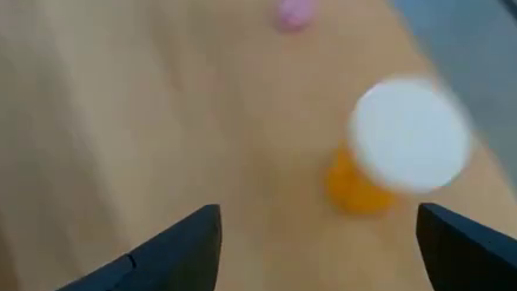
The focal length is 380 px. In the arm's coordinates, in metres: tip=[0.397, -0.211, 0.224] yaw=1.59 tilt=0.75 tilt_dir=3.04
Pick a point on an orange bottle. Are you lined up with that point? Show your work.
Orange bottle: pixel (390, 156)
Where the gripper would land if lowered straight down: (291, 256)
Error right in the image ≈ 0.028 m
Error up in the image ≈ 0.026 m
Image right, in the arm's axes = (cos(yaw), sin(yaw)) = (cos(1.59), sin(1.59)) = (-0.019, 1.000)
Image up, in the arm's axes = (-sin(yaw), cos(yaw)) = (-1.000, -0.019)
Move = error right × image right + error up × image up = 0.028 × (-0.019, 1.000) + 0.026 × (-1.000, -0.019) = (-0.027, 0.028) m
Goal = tip + move = (0.397, -0.211) + (-0.027, 0.028) = (0.370, -0.183) m
Length of the move = √((-0.027)² + 0.028²) = 0.039 m
Lined up (within 0.02 m)? 0.039 ≥ 0.02, so no
